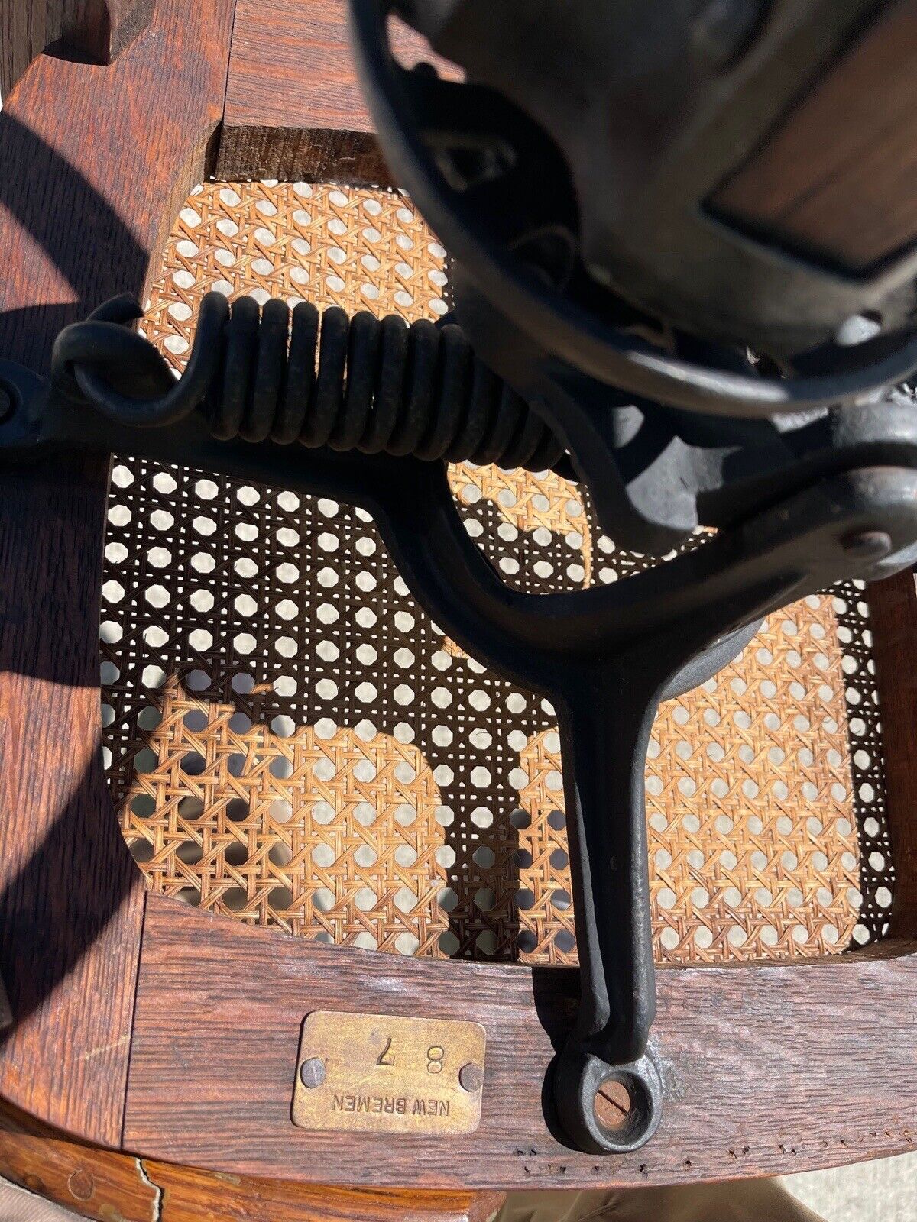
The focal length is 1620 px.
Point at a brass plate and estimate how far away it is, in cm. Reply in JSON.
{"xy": [388, 1073], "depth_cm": 54.0}
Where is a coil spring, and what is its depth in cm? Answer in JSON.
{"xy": [315, 382], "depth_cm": 50.6}
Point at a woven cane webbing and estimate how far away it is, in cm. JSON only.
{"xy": [401, 721], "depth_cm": 64.7}
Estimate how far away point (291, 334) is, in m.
0.512
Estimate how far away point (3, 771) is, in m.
0.531
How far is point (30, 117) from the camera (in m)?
0.603
